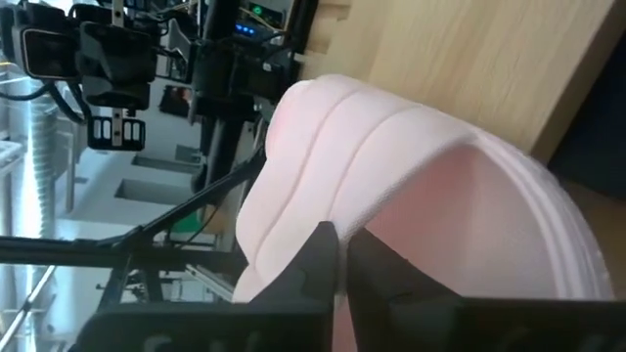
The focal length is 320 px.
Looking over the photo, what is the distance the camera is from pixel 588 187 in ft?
0.327

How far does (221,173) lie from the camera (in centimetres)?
94.0

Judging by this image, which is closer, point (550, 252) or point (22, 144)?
point (550, 252)

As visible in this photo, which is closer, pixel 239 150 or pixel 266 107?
pixel 266 107

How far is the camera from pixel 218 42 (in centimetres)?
48.6

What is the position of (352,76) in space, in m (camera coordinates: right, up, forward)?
(0.032, 0.076, 0.237)

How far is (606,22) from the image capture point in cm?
9.6

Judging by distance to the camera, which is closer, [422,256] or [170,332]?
[170,332]

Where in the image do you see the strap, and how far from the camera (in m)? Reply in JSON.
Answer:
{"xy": [293, 176], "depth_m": 0.142}

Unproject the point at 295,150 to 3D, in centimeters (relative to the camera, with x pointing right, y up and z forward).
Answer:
(-0.7, 1.3, 14.5)

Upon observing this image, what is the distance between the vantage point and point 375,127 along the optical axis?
0.369ft

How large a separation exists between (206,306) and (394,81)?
0.181 metres

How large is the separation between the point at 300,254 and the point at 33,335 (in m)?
5.717

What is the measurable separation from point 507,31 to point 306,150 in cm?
9.4

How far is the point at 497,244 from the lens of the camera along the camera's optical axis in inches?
3.96

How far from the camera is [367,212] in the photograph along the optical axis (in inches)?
3.75

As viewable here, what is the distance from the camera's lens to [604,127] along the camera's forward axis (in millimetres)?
97

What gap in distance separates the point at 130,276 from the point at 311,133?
57.1 centimetres
